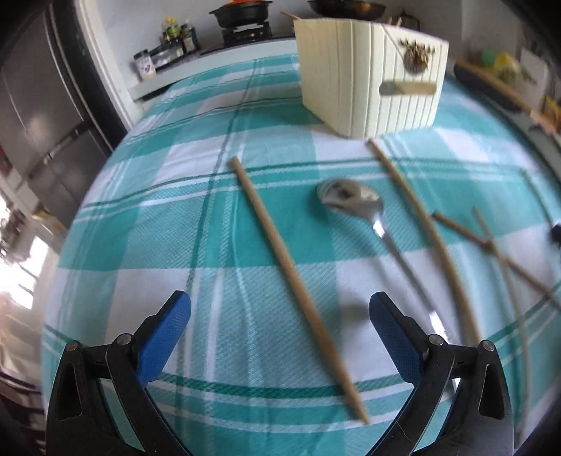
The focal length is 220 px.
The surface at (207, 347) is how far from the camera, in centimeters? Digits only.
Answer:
11.2
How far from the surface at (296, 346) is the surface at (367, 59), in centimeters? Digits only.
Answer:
21.9
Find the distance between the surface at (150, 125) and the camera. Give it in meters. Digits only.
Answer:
0.326
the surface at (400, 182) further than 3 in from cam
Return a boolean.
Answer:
True
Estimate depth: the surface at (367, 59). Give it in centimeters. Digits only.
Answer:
12.7
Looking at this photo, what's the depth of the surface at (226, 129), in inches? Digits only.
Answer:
9.7
